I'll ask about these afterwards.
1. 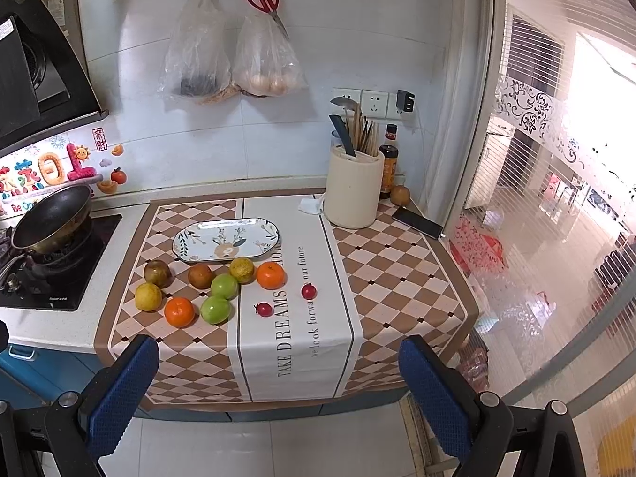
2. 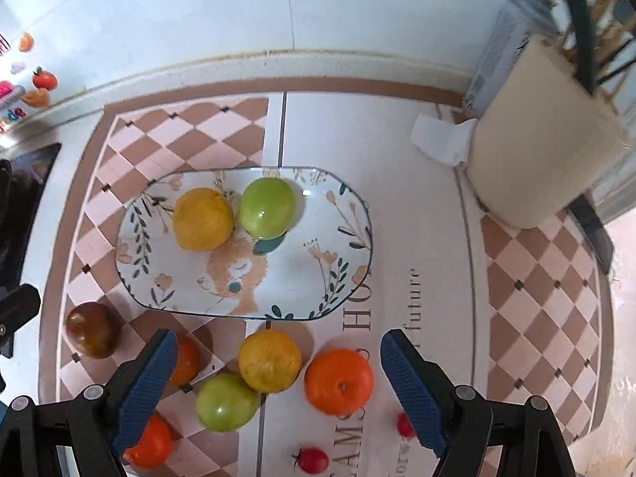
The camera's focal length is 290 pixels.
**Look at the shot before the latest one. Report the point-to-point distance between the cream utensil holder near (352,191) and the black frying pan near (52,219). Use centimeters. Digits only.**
93.4

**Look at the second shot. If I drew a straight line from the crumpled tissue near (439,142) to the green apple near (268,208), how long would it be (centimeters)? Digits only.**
24.3

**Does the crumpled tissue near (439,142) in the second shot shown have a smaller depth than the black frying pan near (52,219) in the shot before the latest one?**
Yes

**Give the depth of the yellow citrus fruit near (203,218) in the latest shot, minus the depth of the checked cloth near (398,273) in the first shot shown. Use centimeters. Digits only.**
-40.0

